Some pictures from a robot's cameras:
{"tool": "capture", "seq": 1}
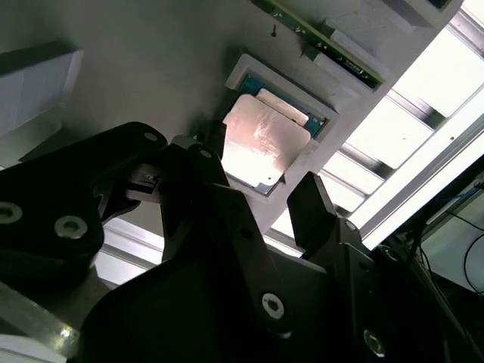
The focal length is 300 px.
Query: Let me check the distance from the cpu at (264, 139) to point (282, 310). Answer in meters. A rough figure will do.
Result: approximately 0.10 metres
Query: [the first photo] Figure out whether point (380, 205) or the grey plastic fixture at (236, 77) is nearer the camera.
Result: the grey plastic fixture at (236, 77)
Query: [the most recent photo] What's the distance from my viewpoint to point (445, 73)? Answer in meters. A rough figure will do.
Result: approximately 0.15 metres
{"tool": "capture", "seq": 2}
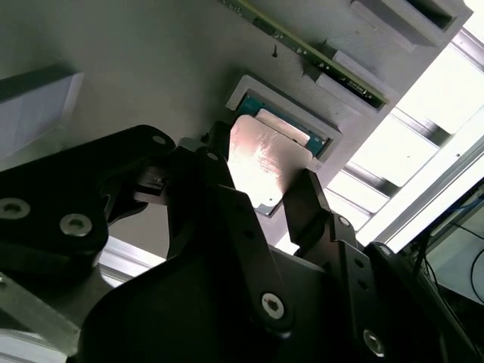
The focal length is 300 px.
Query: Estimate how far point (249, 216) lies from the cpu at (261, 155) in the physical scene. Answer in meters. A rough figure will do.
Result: approximately 0.06 metres
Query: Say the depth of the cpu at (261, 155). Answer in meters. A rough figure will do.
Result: approximately 0.15 metres
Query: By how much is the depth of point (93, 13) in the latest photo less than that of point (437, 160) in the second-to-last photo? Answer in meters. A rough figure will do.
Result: 0.05 metres
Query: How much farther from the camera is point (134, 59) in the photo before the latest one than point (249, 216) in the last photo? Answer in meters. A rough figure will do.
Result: 0.06 metres
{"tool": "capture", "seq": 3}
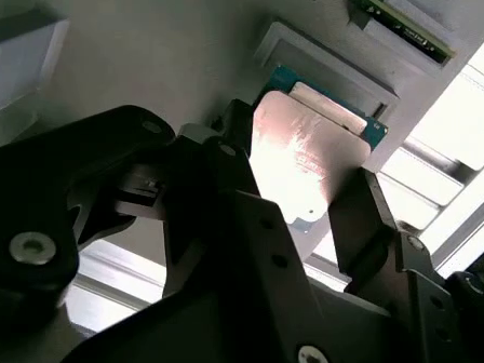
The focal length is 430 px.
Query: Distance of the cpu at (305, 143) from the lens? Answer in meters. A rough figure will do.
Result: approximately 0.15 metres
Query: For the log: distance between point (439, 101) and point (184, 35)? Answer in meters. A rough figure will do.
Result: approximately 0.11 metres
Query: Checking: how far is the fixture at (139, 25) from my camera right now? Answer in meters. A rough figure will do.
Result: approximately 0.17 metres
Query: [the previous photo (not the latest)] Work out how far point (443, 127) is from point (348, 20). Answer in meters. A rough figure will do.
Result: approximately 0.08 metres
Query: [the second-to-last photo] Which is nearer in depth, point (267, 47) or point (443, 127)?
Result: point (267, 47)
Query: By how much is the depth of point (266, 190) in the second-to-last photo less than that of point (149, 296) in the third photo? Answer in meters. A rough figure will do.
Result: 0.09 metres
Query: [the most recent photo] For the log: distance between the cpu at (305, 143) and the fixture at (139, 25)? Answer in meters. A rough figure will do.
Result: approximately 0.08 metres
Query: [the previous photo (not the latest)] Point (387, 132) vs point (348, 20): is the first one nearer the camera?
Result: no
